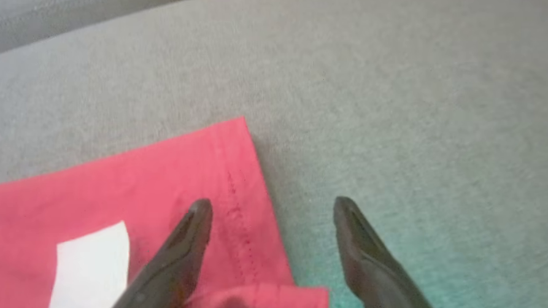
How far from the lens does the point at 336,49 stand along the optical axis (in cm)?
19.5

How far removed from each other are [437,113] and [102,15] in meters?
0.412

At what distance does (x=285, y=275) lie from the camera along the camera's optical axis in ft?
0.348

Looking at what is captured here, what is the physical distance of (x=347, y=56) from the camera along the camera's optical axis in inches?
7.45

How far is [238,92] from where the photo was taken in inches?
6.88

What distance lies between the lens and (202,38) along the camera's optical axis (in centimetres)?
21.6

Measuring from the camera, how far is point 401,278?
0.072m

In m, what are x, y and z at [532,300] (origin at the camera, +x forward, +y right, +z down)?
(0.104, 0.094, 0.053)

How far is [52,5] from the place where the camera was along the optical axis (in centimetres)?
37.6

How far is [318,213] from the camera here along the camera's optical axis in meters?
0.128

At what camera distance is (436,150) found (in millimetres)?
144

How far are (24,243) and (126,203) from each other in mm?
45

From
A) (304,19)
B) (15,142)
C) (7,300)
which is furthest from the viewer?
(304,19)

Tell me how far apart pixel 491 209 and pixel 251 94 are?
127 mm

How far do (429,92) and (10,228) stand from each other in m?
0.212

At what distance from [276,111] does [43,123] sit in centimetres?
13.5

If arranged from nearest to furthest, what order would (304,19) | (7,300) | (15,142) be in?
(7,300) < (15,142) < (304,19)

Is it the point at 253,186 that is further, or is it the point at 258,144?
the point at 258,144

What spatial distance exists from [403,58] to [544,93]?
0.076 meters

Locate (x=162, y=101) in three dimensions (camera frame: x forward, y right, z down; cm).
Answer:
(17.4, -6.4, -3.0)

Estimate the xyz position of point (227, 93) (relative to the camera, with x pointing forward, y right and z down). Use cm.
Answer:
(17.5, -2.6, -3.4)

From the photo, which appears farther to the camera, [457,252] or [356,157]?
[356,157]
